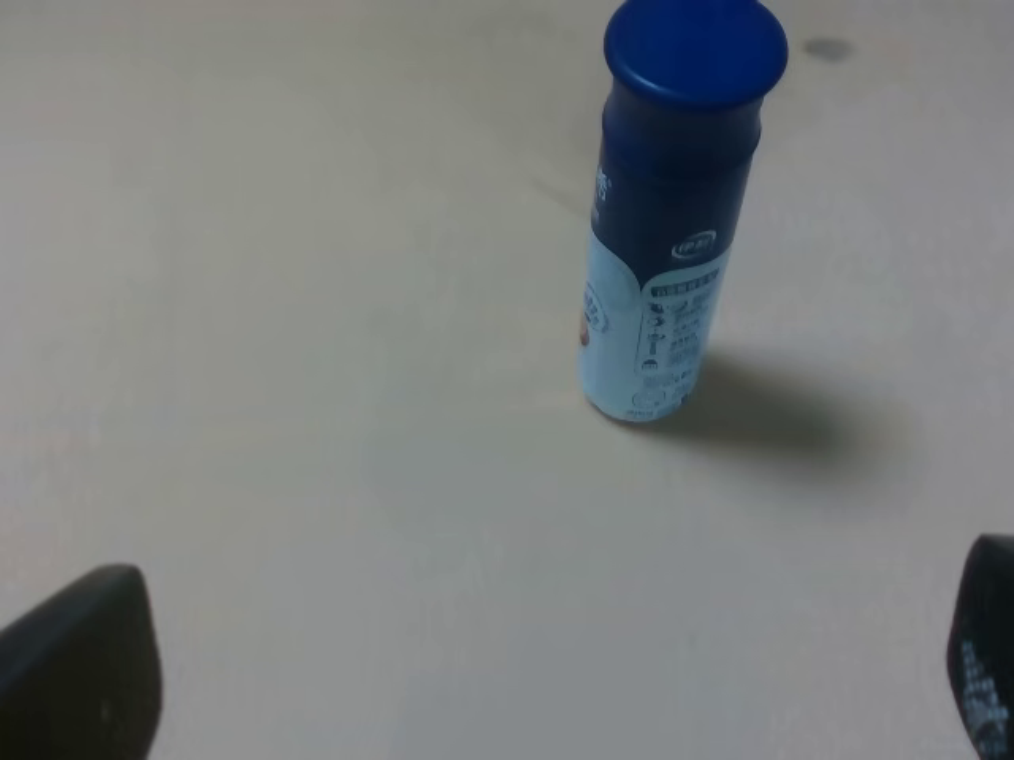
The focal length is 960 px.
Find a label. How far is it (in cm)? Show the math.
Pixel: (642, 333)
Edge pixels: (584, 323), (706, 340)
Apparent size = √((706 - 584)² + (340 - 323)²) = 123 px
Real size ≈ 4.7 cm
Depth = focal length × real size / apparent size = 960 × 4.7 / 123 = 36.7 cm
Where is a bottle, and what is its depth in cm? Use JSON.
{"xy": [694, 64], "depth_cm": 26.0}
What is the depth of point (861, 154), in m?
0.482
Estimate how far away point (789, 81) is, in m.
0.510
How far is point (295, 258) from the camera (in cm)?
44.8
